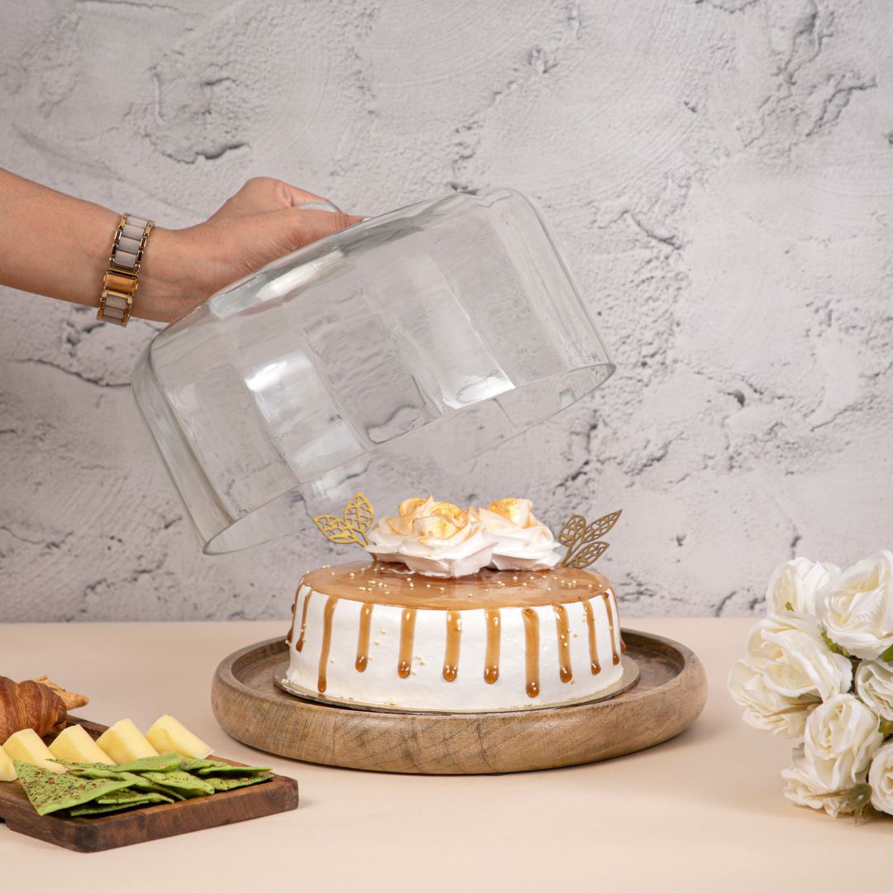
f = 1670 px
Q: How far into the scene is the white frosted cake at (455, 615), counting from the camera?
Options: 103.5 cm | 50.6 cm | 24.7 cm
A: 103.5 cm
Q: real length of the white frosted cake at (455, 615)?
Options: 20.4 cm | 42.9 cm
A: 20.4 cm
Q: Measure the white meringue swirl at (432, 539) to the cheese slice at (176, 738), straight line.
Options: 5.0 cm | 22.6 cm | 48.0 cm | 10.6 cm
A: 22.6 cm
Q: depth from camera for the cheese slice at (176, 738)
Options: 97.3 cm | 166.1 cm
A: 97.3 cm
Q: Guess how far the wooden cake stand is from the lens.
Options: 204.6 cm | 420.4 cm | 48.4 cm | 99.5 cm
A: 99.5 cm
